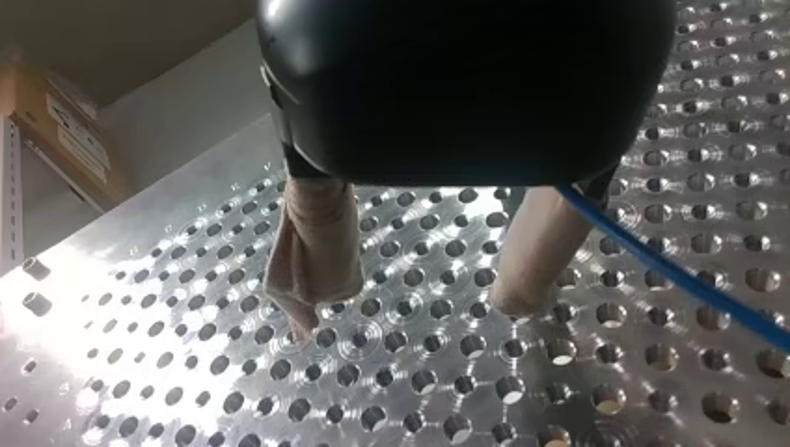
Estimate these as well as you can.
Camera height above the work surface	16.2 cm
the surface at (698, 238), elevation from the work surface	0.0 cm
